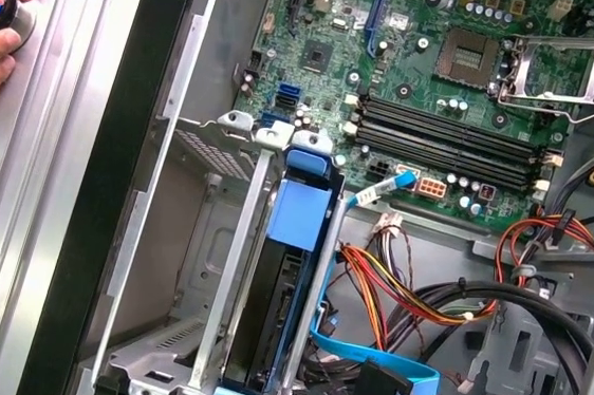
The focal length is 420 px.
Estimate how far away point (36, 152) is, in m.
0.35
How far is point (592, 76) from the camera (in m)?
0.29
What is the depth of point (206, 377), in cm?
18.3
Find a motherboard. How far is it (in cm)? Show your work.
Position in the image: (396, 72)
Opposite edges: (257, 35), (572, 117)
Size in pixels = sqrt((572 - 257)^2 + (117 - 35)^2) = 325 px
Actual size ≈ 24.0 cm
Distance = focal length * actual size / size in pixels = 420 * 24.0 / 325 = 31.0 cm
